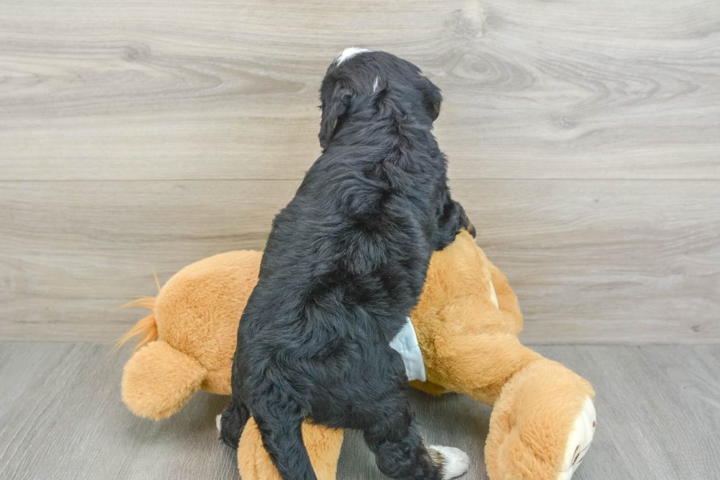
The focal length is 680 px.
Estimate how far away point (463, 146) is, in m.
0.66
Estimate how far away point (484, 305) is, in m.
0.56
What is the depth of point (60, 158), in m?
0.68
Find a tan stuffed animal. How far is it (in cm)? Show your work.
Location: (448, 349)
Edge pixels: (128, 334), (591, 389)
Size in pixels = √((591 − 128)² + (389 − 334)²) = 466 px
True size ≈ 38.0 cm
Distance from the camera = focal length × true size / size in pixels = 680 × 38.0 / 466 = 55.5 cm
